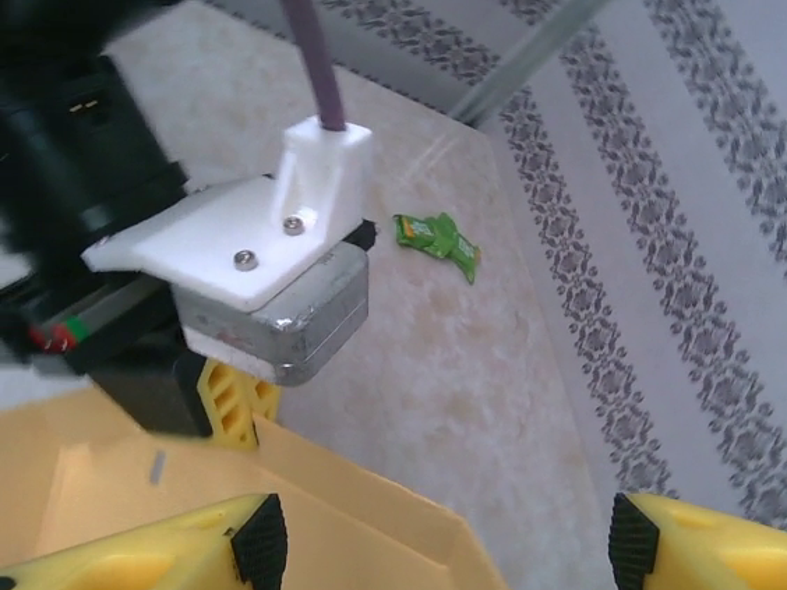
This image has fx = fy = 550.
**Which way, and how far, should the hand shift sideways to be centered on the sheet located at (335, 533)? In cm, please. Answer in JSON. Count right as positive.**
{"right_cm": -4.9}

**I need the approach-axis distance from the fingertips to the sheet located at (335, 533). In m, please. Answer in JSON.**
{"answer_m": 0.107}

